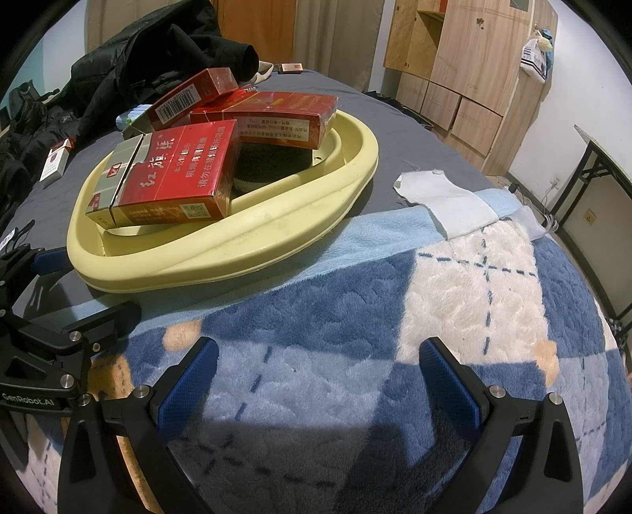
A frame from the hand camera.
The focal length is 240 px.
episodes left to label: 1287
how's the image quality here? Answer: Fairly sharp, with wide-angle distortion
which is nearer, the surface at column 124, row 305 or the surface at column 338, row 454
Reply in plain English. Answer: The surface at column 338, row 454, by the look of it.
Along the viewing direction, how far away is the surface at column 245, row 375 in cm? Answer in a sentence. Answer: I'd estimate 9.9 cm.
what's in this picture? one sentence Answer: A black gripper with blue pads is open above a blue and white patchwork blanket, with a pale yellow basin of red boxes, a dark jacket and wooden cabinets beyond it.
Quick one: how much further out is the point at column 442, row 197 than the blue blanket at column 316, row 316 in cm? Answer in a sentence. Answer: The point at column 442, row 197 is 5.1 cm farther back.
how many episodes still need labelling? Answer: 1287 episodes
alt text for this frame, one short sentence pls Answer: Robot gripper over a patchwork blanket, near a yellow basin holding red boxes.
